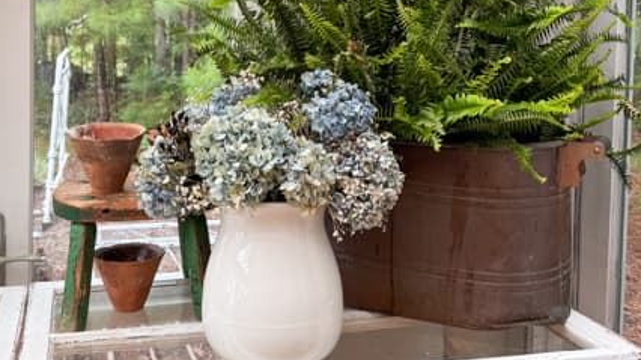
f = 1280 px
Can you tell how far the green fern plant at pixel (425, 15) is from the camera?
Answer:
2.0 m
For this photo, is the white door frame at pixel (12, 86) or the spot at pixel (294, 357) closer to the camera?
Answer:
the spot at pixel (294, 357)
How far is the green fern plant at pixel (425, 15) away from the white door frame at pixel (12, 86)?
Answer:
0.9 m
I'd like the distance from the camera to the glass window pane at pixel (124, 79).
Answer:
2.5 m
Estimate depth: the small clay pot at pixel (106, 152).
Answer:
2.2 m
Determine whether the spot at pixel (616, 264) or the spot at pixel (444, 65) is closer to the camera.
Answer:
the spot at pixel (444, 65)
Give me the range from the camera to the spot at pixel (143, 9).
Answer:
2.5 m
